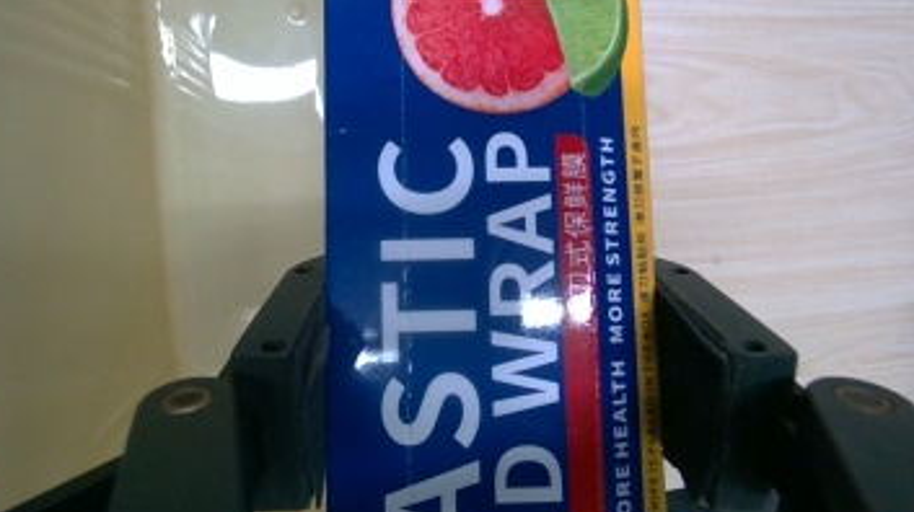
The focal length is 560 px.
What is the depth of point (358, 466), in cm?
8.2
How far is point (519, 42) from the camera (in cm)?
9.0
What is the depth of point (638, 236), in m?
0.09
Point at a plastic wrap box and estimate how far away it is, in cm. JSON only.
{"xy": [477, 272], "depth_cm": 8.6}
